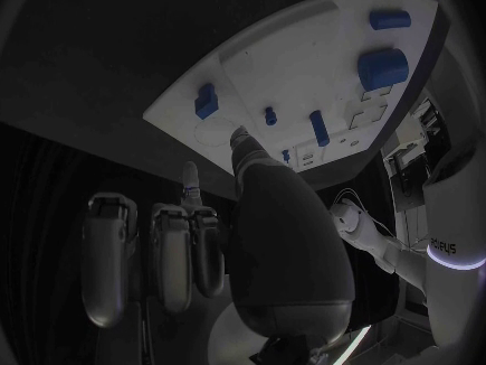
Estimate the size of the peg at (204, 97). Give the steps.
Physical size ≈ 3.1 cm
Endpoints: (203, 83), (207, 116)
Apparent size = √((207 − 203)² + (116 − 83)²) = 33 px
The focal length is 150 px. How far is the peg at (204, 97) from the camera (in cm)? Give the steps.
Distance = focal length × physical size ÷ apparent size = 150 × 3.1 ÷ 33 = 14.1 cm
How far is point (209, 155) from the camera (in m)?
0.28
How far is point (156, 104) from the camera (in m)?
0.16
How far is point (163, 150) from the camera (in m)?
0.25
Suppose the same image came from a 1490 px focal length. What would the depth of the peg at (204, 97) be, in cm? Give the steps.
Distance = focal length × physical size ÷ apparent size = 1490 × 3.1 ÷ 33 = 140.0 cm
